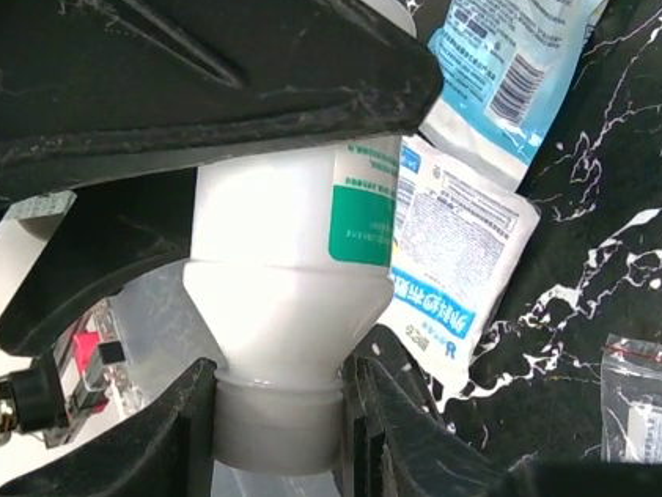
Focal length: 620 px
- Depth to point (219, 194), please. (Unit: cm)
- ~12.1 centimetres
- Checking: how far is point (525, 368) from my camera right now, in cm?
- ~29.9 centimetres
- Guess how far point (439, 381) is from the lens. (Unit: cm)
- ~32.5 centimetres
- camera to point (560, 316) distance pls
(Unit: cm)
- ~28.2 centimetres
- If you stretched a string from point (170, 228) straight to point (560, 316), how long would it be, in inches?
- ~7.4 inches
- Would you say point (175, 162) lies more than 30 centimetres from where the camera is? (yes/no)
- no
